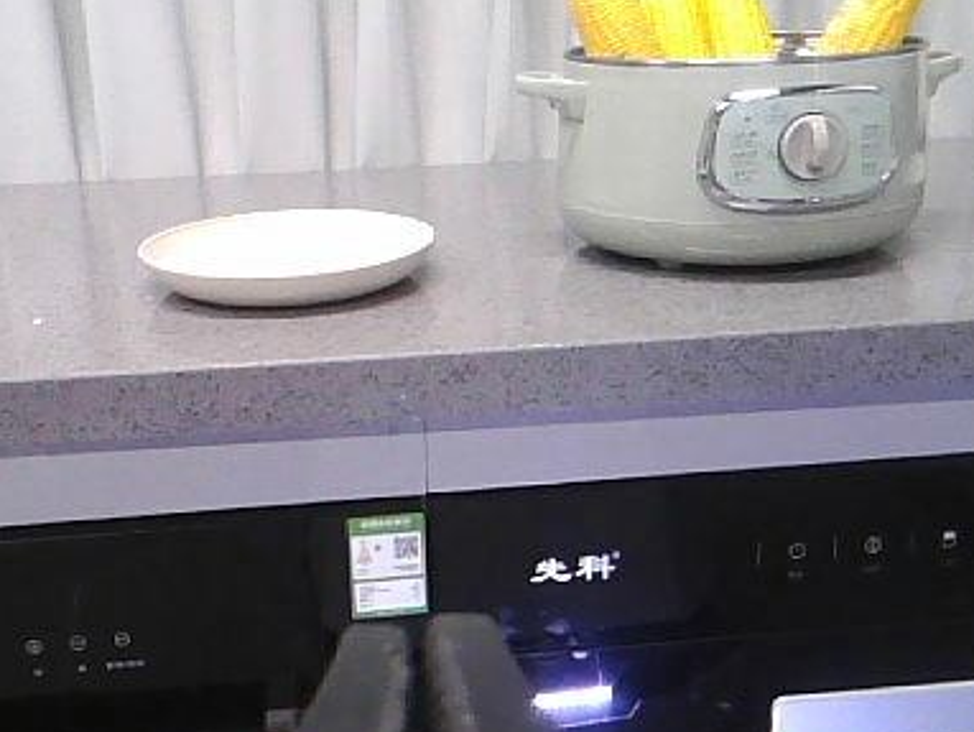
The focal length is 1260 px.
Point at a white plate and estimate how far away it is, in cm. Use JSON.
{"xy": [263, 274], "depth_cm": 74.0}
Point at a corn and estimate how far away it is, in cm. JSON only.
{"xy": [875, 14], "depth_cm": 81.7}
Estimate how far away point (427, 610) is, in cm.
73.0
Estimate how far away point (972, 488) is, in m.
0.734
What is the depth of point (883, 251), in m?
0.859
